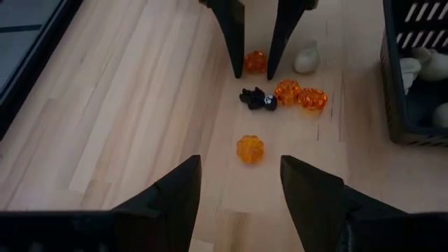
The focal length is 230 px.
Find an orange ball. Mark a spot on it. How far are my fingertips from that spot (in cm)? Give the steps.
Where the fingertips would meet: pixel (246, 167), depth ≈ 11.0 cm
Orange ball: pixel (249, 144), depth ≈ 18.6 cm
Forward = object depth - fingertip depth = 18.6 - 11.0 = 7.6 cm
Right of the fingertips ≈ 1.0 cm
Down from the fingertips ≈ -0.6 cm
Distance = √(forward² + right² + down²) = √(7.6² + 1.0² + (-0.6)²) = 7.7 cm
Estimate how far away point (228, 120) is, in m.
0.213
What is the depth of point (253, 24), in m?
0.258
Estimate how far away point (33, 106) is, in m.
0.290
